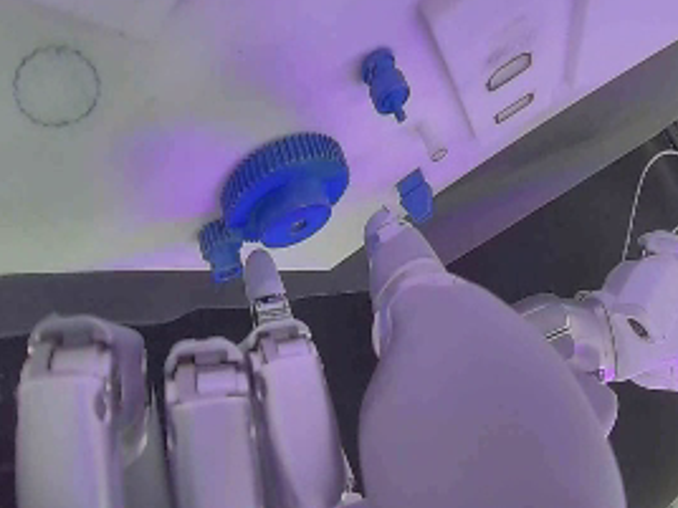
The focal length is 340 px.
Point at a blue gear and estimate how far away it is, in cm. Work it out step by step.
Location: (287, 190)
Edge pixels: (239, 236), (334, 142)
Apparent span = √((334 − 239)² + (236 − 142)²) = 134 px
Real span ≈ 5.5 cm
Distance from the camera = focal length × real span / apparent span = 340 × 5.5 / 134 = 14.0 cm
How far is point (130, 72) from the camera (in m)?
0.07
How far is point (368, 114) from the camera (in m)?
0.14
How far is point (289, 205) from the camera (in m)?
0.14
